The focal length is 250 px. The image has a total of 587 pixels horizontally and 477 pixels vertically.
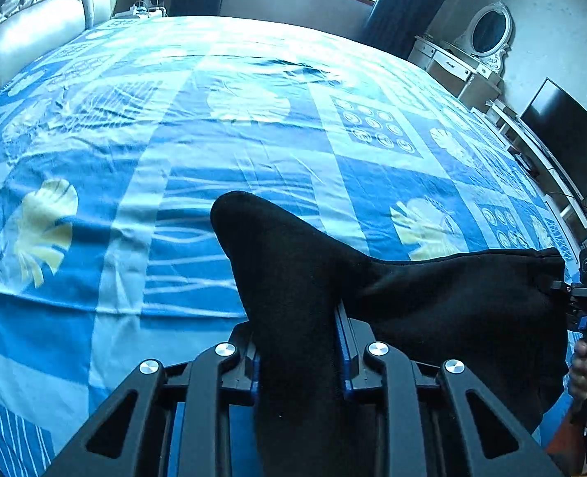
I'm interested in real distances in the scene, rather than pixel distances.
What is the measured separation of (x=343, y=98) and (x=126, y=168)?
399 millimetres

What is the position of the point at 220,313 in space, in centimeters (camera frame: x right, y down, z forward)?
(-5.0, 5.1, 16.1)

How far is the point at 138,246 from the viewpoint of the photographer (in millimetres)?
172

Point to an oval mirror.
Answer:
[487, 29]

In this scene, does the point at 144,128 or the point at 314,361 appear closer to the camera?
the point at 314,361

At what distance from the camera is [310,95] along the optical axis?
397mm

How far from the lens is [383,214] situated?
0.849ft

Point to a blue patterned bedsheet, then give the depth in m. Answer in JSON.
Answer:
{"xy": [178, 157], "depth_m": 0.237}

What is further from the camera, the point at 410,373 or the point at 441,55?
the point at 441,55

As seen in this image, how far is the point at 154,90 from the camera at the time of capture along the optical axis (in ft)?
1.022

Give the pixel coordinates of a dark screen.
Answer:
(569, 136)

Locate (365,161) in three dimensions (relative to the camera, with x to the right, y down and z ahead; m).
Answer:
(0.093, -0.100, 0.312)

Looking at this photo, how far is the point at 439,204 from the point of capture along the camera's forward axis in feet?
1.013

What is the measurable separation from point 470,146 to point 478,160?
0.071 m

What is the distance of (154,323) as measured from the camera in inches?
5.69

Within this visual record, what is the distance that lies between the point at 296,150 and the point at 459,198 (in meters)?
0.267

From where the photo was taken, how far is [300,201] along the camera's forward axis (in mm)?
239

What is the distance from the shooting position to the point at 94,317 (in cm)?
13.2

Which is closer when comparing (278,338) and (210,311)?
(278,338)

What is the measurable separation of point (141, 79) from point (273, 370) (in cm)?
49.3
